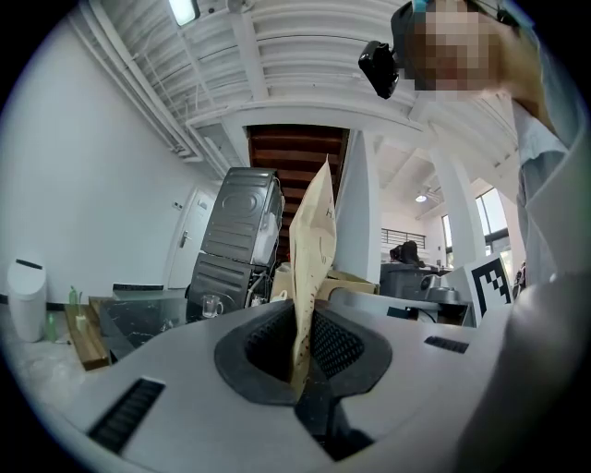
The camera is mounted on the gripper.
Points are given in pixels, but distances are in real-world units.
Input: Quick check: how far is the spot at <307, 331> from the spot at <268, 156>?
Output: The spot at <307, 331> and the spot at <268, 156> sit about 2.06m from each other.
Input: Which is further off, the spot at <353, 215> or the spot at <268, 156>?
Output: Out of the spot at <353, 215> and the spot at <268, 156>, the one further from the camera is the spot at <268, 156>.
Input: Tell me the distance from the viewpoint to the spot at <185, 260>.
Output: Relative to the camera, the spot at <185, 260> sits at a depth of 2.27m.
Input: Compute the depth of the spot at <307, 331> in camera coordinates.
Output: The depth at the spot at <307, 331> is 0.08m.
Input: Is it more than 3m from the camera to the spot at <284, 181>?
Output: Nope
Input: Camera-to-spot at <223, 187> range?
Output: The distance between the camera and the spot at <223, 187> comes out to 1.16m.
